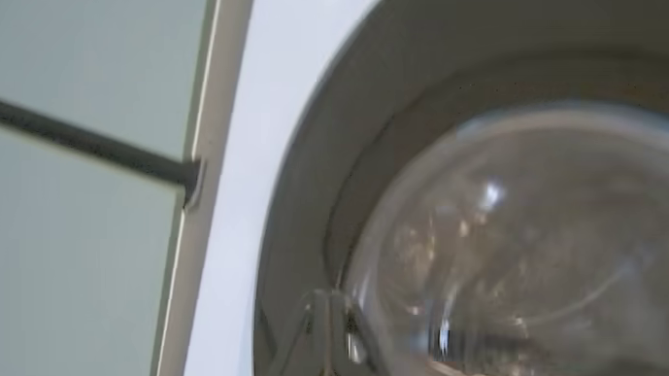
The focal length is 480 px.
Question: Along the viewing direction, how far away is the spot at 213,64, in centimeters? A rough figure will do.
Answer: 41 cm.

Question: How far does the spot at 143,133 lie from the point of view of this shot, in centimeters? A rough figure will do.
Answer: 44 cm.

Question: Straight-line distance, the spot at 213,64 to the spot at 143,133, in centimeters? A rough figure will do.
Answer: 9 cm.

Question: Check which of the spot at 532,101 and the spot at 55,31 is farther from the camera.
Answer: The spot at 55,31.

